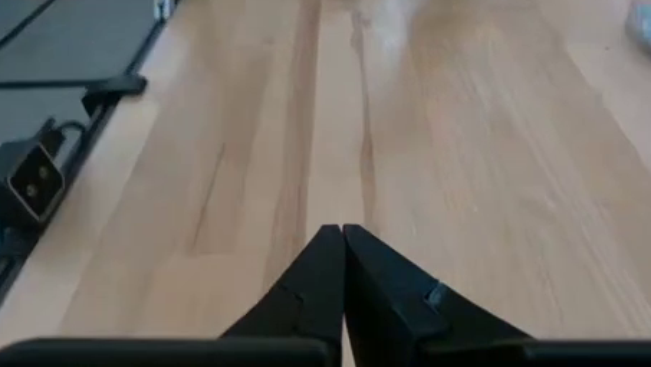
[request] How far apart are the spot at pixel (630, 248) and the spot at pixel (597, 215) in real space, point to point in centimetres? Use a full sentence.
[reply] Going straight from the spot at pixel (630, 248) to the spot at pixel (597, 215) covers 2.7 cm.
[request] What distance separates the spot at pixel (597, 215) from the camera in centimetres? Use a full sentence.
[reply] Judging by eye, the spot at pixel (597, 215) is 30.0 cm from the camera.
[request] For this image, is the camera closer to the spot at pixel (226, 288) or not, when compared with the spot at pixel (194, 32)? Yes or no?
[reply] Yes.
